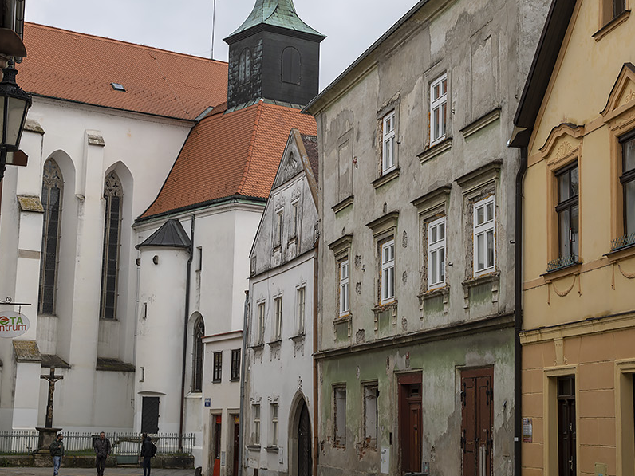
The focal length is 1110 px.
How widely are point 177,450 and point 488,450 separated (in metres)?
30.3

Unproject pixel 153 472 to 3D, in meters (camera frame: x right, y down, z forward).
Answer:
(-6.25, 8.95, 43.01)

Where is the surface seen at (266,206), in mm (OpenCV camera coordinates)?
(-1542, -976, 33999)

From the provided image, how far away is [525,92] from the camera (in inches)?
691

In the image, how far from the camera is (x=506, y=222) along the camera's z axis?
18.4 meters

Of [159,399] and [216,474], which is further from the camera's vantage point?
[159,399]

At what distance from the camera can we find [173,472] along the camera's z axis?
43.1 meters

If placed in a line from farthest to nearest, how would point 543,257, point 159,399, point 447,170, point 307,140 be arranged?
point 159,399, point 307,140, point 447,170, point 543,257

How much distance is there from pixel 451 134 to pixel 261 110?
3182 cm

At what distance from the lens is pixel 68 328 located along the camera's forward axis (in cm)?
5094

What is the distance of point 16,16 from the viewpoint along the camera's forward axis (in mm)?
16221

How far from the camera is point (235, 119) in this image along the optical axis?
5331 centimetres

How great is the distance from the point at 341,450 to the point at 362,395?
185 centimetres

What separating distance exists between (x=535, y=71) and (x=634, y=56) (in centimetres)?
275

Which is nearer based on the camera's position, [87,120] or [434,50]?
[434,50]

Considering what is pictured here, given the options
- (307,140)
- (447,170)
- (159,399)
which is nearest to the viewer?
(447,170)

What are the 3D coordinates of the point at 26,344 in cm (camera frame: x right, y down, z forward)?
(-1244, 457, 4824)

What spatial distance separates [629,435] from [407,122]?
10.6 meters

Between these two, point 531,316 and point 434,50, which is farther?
point 434,50

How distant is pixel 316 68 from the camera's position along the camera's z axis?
58404mm

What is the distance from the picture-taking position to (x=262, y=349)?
33687mm

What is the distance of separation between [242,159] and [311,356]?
73.3 feet

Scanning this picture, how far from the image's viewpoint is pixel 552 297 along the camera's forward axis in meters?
16.9
